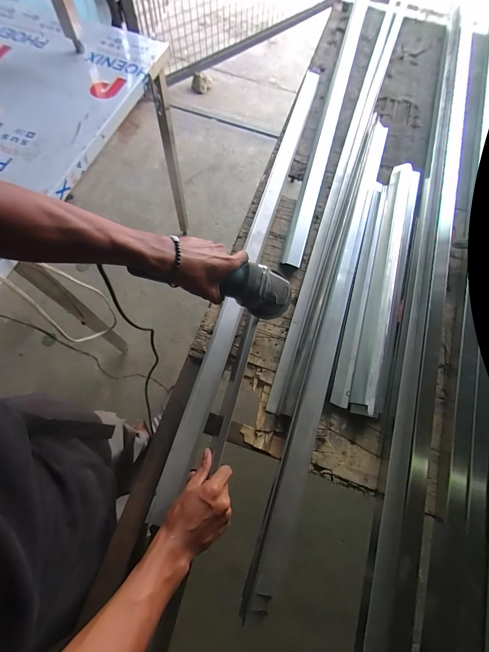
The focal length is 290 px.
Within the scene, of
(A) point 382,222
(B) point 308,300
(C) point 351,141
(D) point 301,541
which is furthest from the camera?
(D) point 301,541

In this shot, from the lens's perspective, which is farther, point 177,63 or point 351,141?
point 177,63

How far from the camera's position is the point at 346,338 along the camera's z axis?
1.874ft

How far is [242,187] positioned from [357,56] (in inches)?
37.40

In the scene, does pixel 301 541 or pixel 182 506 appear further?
pixel 301 541

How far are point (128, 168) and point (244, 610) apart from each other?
77.42 inches

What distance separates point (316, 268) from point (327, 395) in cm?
27.3

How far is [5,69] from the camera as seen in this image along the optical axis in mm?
857

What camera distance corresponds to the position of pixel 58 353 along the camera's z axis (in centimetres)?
132.4

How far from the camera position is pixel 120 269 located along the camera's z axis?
139.1 cm

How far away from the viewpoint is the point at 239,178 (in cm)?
177.1

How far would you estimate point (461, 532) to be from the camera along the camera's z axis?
18.67 inches

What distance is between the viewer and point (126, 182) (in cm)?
171.3

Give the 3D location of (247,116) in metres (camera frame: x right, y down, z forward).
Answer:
(0.023, -1.430, 1.930)

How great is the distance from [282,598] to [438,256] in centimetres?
133.1

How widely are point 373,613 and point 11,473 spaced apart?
522 millimetres

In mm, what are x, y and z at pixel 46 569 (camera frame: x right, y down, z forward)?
(-219, 270, 324)

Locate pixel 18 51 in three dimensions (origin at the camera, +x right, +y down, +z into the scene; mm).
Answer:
(-650, -791, 807)

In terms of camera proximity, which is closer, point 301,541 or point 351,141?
point 351,141

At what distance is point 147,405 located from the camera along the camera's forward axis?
4.091ft

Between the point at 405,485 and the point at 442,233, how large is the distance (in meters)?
0.559

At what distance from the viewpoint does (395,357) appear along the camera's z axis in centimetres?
56.9

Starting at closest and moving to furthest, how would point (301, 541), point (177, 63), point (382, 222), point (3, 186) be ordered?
point (3, 186), point (382, 222), point (301, 541), point (177, 63)
